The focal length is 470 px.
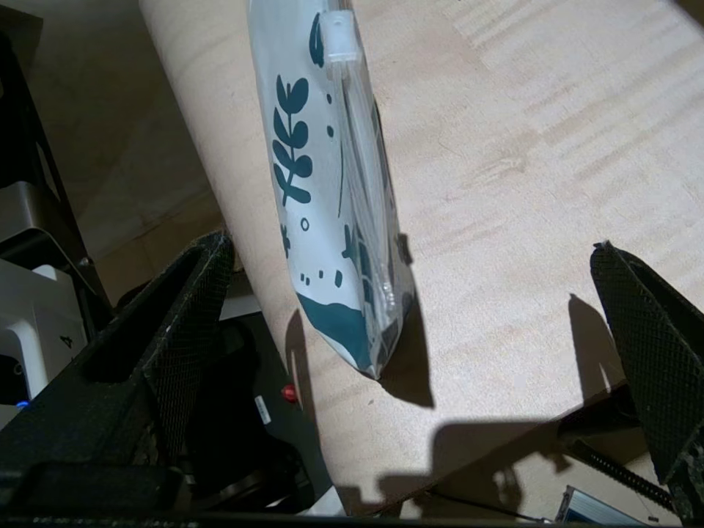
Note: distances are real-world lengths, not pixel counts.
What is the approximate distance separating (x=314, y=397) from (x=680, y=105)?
173mm

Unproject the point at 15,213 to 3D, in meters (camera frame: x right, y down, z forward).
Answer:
(-0.273, -0.041, 0.398)

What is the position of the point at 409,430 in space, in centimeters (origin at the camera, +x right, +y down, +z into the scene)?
(1.9, 5.4, 15.5)

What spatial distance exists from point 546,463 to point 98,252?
1.093 meters

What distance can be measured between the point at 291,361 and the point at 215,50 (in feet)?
0.503

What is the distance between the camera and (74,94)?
1.395 metres

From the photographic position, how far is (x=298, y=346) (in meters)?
0.180

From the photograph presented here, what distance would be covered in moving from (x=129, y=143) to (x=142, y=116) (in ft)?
0.268

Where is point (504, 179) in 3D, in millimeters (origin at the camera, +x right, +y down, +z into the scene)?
(57, -32, 175)

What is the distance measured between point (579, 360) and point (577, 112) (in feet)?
0.311

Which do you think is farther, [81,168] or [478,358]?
[81,168]

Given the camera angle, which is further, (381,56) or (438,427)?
(381,56)

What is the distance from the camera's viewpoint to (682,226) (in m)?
0.155

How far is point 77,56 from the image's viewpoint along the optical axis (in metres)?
1.445

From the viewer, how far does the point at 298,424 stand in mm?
666

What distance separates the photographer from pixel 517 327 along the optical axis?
6.16 inches

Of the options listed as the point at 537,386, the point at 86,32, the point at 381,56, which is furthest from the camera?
the point at 86,32

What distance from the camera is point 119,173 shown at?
4.093 ft

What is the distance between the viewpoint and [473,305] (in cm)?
16.2

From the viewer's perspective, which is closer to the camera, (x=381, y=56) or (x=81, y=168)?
(x=381, y=56)

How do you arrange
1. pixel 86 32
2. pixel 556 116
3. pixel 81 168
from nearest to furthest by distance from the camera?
pixel 556 116 < pixel 81 168 < pixel 86 32

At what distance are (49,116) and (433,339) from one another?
158.4 cm

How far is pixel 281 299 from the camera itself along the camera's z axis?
18.6 centimetres
